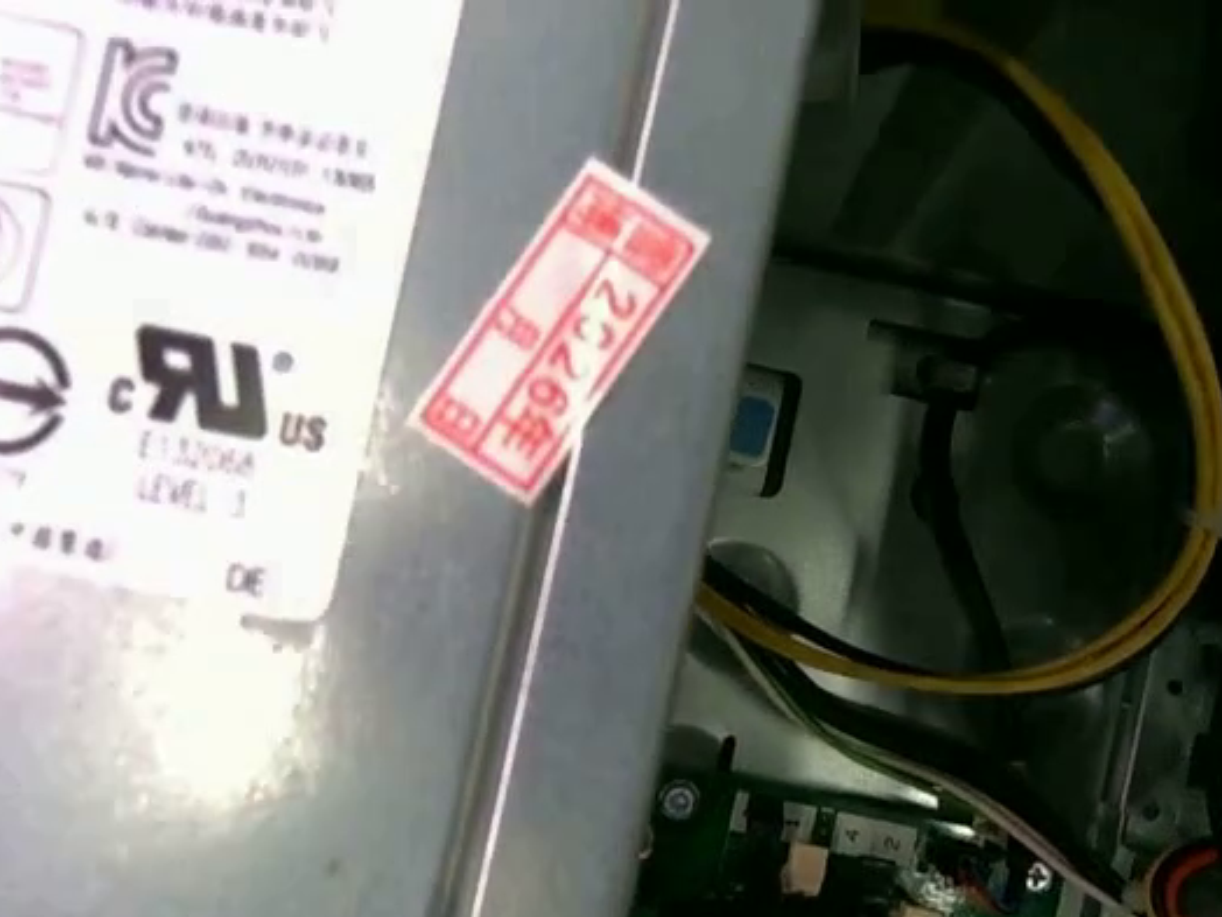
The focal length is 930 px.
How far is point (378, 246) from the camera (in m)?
0.042
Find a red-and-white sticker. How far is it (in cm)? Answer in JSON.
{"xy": [565, 327], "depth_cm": 4.2}
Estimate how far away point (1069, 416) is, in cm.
19.8
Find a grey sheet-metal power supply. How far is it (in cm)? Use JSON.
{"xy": [565, 773], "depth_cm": 4.2}
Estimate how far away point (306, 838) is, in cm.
4.2
